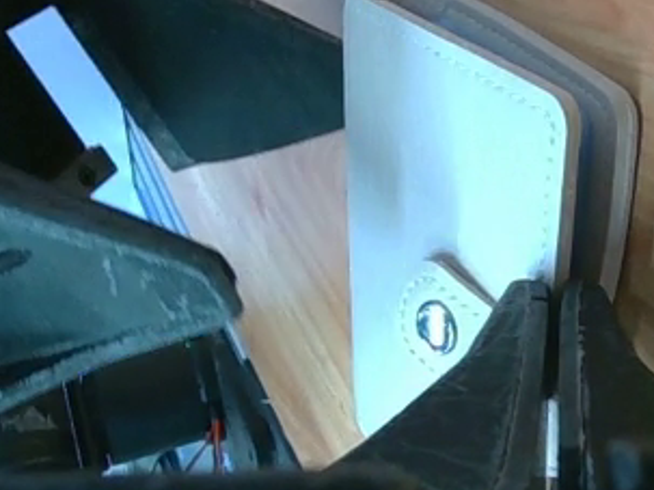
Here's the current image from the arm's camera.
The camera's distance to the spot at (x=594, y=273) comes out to 0.139 m.
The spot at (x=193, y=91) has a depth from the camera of 0.243 m.
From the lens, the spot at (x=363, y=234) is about 0.199 m away.
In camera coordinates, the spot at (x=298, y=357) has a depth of 0.384 m.
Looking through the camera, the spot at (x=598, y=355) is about 0.104 m away.
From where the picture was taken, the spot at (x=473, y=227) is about 0.155 m away.
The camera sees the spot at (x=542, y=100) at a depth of 0.129 m.
